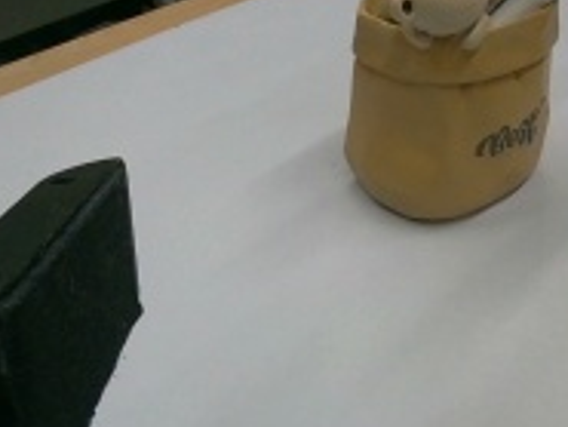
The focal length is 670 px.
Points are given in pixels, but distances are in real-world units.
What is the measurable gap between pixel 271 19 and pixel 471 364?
328 millimetres

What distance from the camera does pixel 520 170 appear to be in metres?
0.270

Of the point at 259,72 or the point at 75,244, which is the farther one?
the point at 259,72

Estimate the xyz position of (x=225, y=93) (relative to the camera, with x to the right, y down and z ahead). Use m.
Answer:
(-0.033, -0.069, 0.389)

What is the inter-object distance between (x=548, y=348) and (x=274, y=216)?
0.410 ft

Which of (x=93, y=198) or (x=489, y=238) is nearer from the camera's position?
(x=93, y=198)

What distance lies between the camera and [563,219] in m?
0.262

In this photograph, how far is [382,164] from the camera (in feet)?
0.869

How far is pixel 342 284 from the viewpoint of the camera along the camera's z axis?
0.248 meters

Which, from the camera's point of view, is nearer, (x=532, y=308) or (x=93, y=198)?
(x=93, y=198)

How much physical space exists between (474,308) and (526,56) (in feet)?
0.305

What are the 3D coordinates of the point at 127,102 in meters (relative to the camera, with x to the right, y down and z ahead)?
(-0.090, -0.064, 0.394)

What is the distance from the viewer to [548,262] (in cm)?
24.3

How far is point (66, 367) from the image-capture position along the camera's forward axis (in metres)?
0.085

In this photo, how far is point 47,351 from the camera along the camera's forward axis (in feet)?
0.262

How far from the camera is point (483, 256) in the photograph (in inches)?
9.87

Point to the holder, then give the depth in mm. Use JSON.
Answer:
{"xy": [449, 121], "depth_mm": 243}

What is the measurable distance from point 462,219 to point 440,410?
0.096 m
